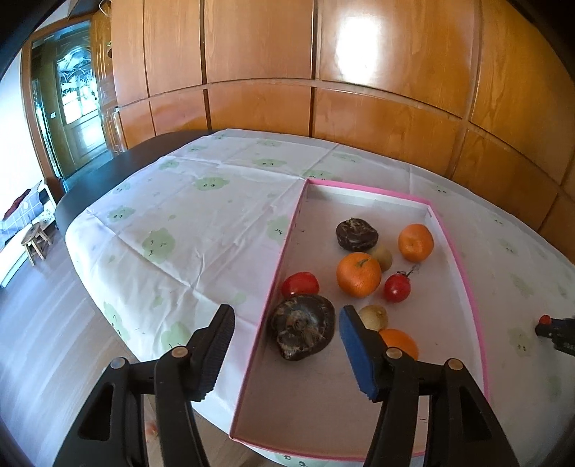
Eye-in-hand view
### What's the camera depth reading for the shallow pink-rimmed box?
4.9 inches

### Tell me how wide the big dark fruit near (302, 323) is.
1.8 inches

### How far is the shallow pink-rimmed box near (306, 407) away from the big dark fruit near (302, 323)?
2.5 inches

